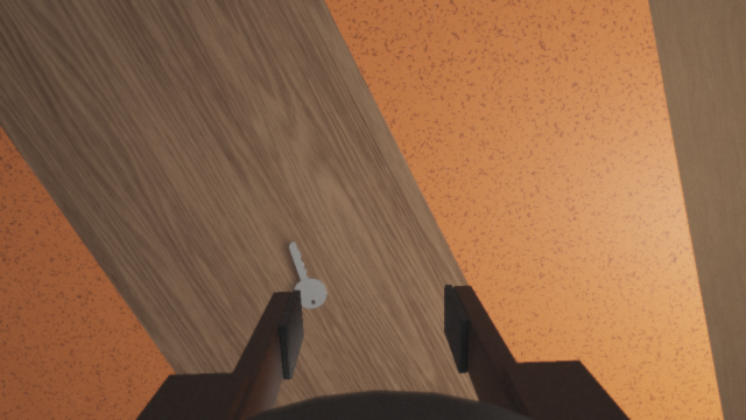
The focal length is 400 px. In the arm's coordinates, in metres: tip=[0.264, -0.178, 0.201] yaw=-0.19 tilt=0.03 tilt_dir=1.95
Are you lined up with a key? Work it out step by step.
Key: pixel (308, 284)
Going straight down, the gripper lands at: (373, 196)
Gap right in the image ≈ -0.058 m
Gap up in the image ≈ -0.073 m
Image right, in the arm's axes = (cos(yaw), sin(yaw)) = (cos(-0.19), sin(-0.19)) = (0.982, -0.189)
Image up, in the arm's axes = (-sin(yaw), cos(yaw)) = (0.189, 0.982)
Move = gap right × image right + gap up × image up = -0.058 × (0.982, -0.189) + (-0.073) × (0.189, 0.982) = (-0.071, -0.061) m
New position = tip + move = (0.264, -0.178) + (-0.071, -0.061) = (0.193, -0.239) m
Length of the move = √((-0.071)² + (-0.061)²) = 0.094 m
Lined up (within 0.02 m)? 0.094 ≥ 0.02, so no
